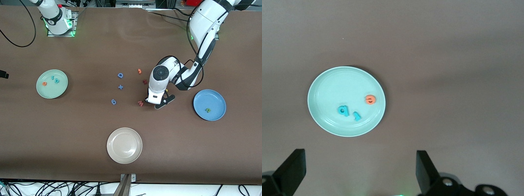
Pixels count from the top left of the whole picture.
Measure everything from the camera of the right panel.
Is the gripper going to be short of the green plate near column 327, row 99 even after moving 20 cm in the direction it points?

Yes.

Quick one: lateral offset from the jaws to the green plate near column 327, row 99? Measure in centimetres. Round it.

left by 11

